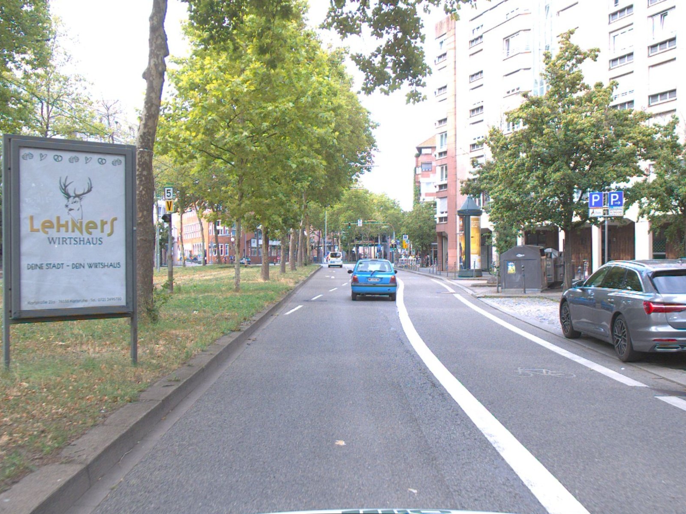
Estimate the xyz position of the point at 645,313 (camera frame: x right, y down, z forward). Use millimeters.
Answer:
(4317, 768, 9762)

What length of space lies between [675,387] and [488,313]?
10334 millimetres

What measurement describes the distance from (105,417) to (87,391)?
102cm

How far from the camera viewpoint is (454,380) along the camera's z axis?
28.0 ft

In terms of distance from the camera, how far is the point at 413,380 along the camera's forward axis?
8542mm

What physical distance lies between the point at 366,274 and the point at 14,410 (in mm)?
17648

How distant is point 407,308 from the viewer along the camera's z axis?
20282 mm

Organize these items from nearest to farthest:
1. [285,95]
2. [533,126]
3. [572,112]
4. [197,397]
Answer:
[197,397] → [285,95] → [572,112] → [533,126]

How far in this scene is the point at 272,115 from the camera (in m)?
21.7

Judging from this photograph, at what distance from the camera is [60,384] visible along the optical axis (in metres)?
7.08

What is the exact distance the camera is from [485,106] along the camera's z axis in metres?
54.4

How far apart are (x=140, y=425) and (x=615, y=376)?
20.2 feet

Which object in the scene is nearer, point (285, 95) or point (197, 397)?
point (197, 397)

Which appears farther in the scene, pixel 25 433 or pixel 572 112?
pixel 572 112

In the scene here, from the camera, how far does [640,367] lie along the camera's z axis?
9.81 meters

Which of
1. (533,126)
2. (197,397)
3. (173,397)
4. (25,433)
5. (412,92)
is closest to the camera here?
(25,433)

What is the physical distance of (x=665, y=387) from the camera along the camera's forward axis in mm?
8280

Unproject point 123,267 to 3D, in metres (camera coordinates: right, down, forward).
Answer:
(-2.61, 0.11, 8.29)

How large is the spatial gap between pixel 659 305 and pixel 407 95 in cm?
710

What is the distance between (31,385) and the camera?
7.16 m

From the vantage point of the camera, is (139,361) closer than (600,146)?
Yes

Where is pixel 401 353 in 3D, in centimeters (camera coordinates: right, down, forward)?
(92, 145, 1087)

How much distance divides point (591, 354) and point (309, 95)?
12.9 meters
